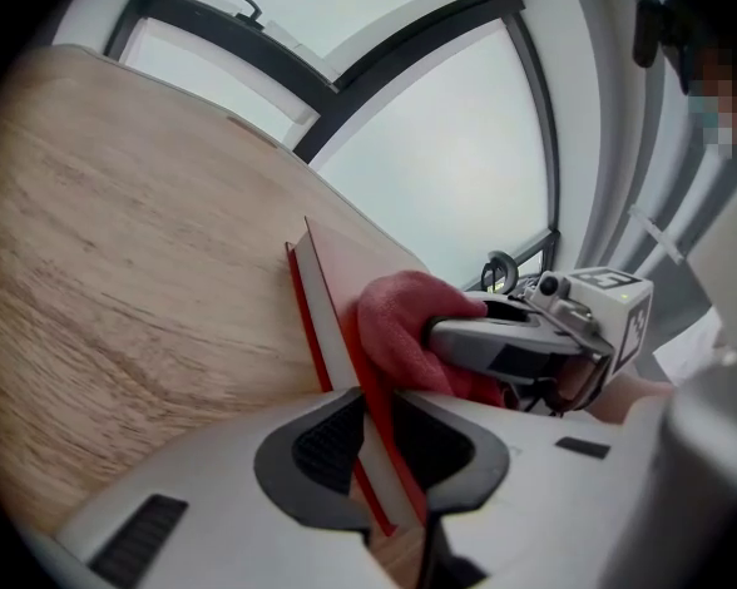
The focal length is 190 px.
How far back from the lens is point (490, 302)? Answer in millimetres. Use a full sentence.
Point (490, 302) lies at roughly 145 mm from the camera.
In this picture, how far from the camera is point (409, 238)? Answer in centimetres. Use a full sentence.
From where the picture was taken, point (409, 238) is about 108.2 cm away.
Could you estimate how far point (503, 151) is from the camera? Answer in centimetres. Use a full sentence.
Point (503, 151) appears at a camera distance of 71.5 cm.
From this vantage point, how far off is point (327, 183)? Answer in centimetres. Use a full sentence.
In camera coordinates, point (327, 183) has a depth of 40.0 cm.
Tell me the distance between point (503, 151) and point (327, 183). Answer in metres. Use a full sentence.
The actual distance between point (503, 151) and point (327, 183) is close to 0.987 m.
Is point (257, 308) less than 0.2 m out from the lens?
Yep
